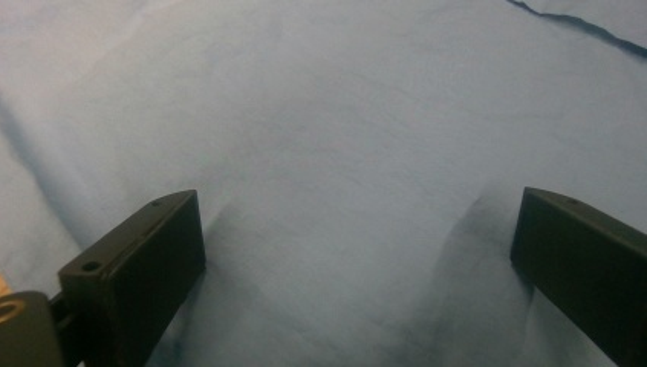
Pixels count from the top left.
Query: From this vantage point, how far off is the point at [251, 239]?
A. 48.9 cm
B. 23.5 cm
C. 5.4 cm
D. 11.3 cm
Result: D
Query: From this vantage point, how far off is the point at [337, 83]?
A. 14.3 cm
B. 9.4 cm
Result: A
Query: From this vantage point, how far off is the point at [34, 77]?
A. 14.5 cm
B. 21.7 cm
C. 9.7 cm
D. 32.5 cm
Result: A
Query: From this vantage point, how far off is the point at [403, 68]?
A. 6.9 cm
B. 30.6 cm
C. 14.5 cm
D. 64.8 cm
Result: C
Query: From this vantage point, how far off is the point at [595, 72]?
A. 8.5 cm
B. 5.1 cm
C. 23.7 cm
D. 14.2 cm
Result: D
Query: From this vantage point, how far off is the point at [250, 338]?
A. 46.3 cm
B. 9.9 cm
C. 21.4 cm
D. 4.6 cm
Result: B
